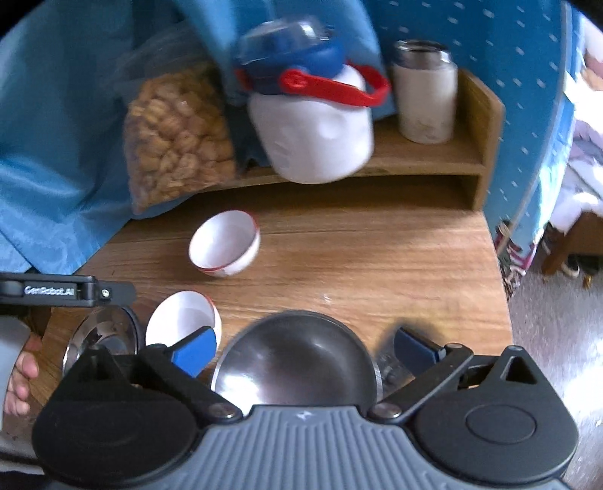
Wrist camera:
Give the pixel coordinates of the blue lid. (Use "N/A" if it's out of view.)
column 297, row 56

Is there a steel bowl in view?
Yes.

Roughly how far is pixel column 386, row 337 from the wooden table at column 377, row 264 in the actual scene in centimeters? Digits only. (Use "N/A" if it's out of view.)
8.2

Is there a shelf in view?
Yes.

the depth at pixel column 305, row 324 in centimeters? Digits only.
20.8

What is the distance between the camera and pixel column 158, row 250 in centimeters? Digits only.
38.8

